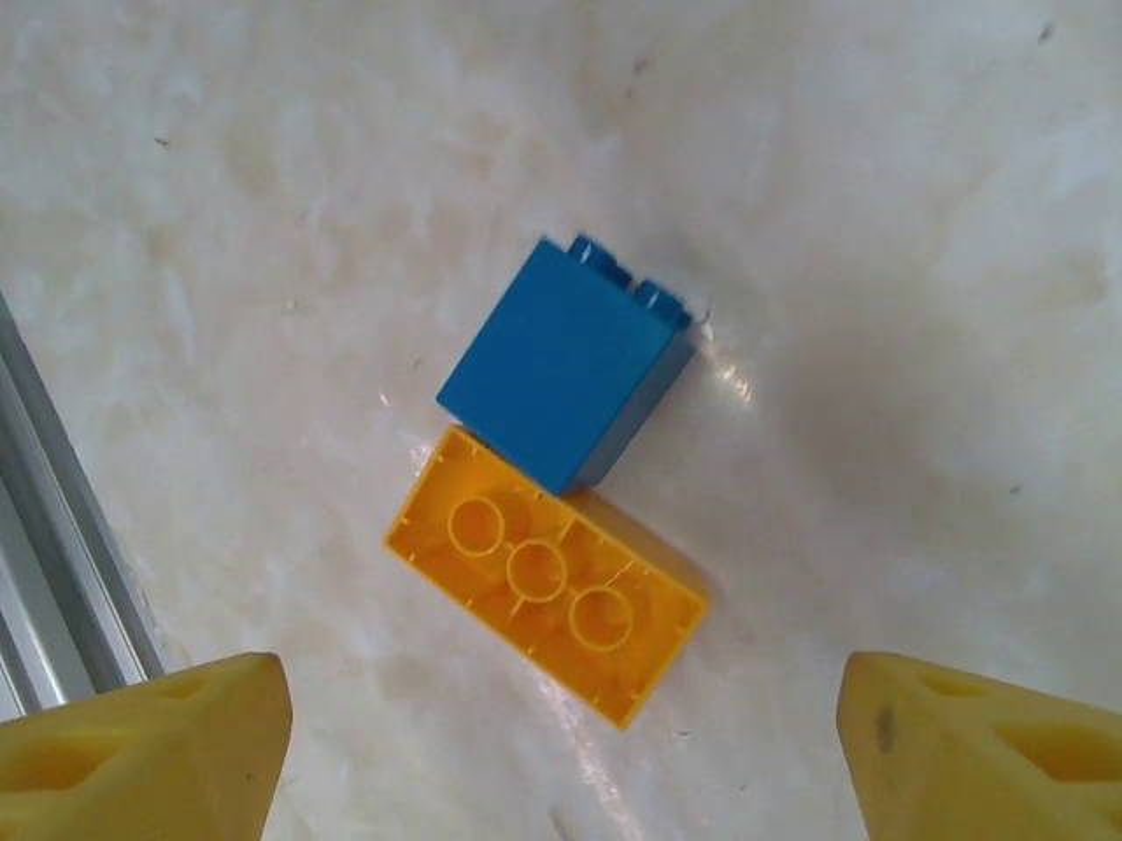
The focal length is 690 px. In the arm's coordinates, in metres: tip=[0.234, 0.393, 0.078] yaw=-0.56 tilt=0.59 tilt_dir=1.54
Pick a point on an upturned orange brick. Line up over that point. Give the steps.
Upturned orange brick: at (547, 598)
Spot straight below the gripper: (637, 616)
Gap right in the picture ~ -0.017 m
Gap up in the picture ~ 0.003 m
Picture right, in the arm's axes = (cos(yaw), sin(yaw)) = (cos(-0.56), sin(-0.56)) = (0.847, -0.531)
Picture up, in the arm's axes = (-sin(yaw), cos(yaw)) = (0.531, 0.847)
Move = gap right * picture right + gap up * picture up = -0.017 * (0.847, -0.531) + 0.003 * (0.531, 0.847) = (-0.013, 0.012) m
Target = tip + move = (0.234, 0.393) + (-0.013, 0.012) = (0.221, 0.405) m
Length of the move = sqrt((-0.013)**2 + 0.012**2) = 0.018 m
Lined up already (within 0.02 m)? 0.018 < 0.02, so yes
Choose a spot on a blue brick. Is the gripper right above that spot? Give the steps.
Blue brick: at (561, 365)
Spot straight below the gripper: (637, 616)
Gap right in the picture ~ -0.011 m
Gap up in the picture ~ 0.049 m
Picture right, in the arm's axes = (cos(yaw), sin(yaw)) = (cos(-0.56), sin(-0.56)) = (0.847, -0.531)
Picture up, in the arm's axes = (-sin(yaw), cos(yaw)) = (0.531, 0.847)
Move = gap right * picture right + gap up * picture up = -0.011 * (0.847, -0.531) + 0.049 * (0.531, 0.847) = (0.017, 0.047) m
Target = tip + move = (0.234, 0.393) + (0.017, 0.047) = (0.251, 0.440) m
Length of the move = sqrt(0.017**2 + 0.047**2) = 0.050 m
Lined up (within 0.02 m)? 0.050 >= 0.02, so no
